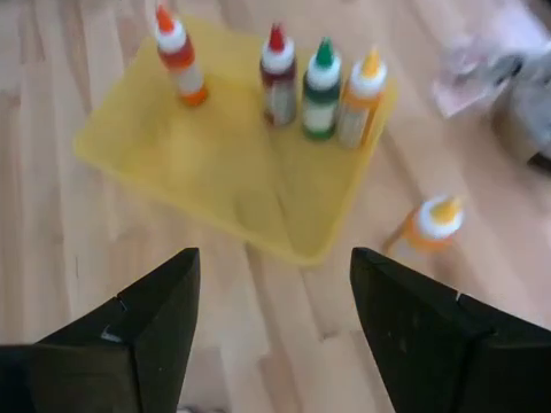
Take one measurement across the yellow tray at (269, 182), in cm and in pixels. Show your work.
Actual span ~ 26.1 cm
Edge pixels: (125, 74), (360, 178)
Apparent span = sqrt((360 - 125)**2 + (178 - 74)**2) = 257 px
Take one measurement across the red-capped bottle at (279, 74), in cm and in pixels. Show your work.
Actual span ~ 3.1 cm
Edge pixels: (261, 74), (295, 74)
Apparent span = 295 - 261 = 34 px
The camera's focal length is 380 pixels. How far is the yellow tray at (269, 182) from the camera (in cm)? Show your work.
Distance = focal length * actual span / apparent span = 380 * 26.1 / 257 = 38.6 cm
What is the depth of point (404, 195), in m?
0.36
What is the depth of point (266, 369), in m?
0.32
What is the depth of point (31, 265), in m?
0.38
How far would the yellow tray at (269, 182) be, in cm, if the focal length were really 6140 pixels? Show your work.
Distance = focal length * actual span / apparent span = 6140 * 26.1 / 257 = 623.6 cm
